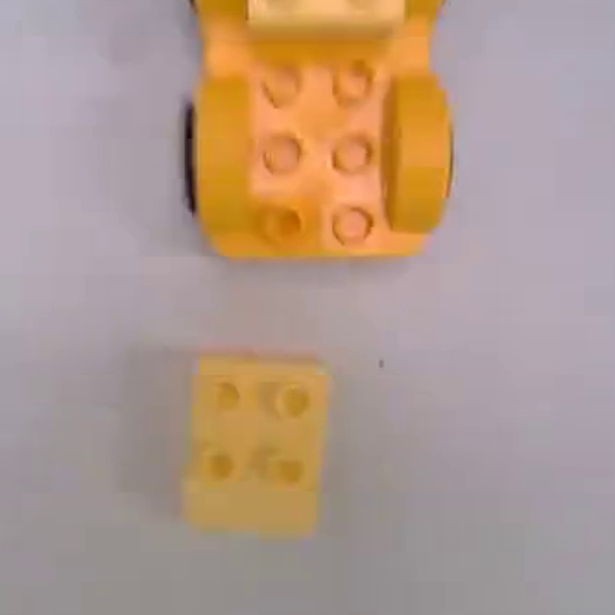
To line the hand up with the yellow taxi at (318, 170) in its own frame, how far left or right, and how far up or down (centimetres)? 1.0 centimetres right; 3.0 centimetres up
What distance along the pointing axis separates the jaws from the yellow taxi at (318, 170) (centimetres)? approx. 9.7 centimetres
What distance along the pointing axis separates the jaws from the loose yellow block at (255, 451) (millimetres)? approx. 77 millimetres
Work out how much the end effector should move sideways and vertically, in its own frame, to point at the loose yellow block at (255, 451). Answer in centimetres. 0.5 centimetres left; 3.5 centimetres down
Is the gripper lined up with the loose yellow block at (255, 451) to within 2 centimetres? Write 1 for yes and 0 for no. 0
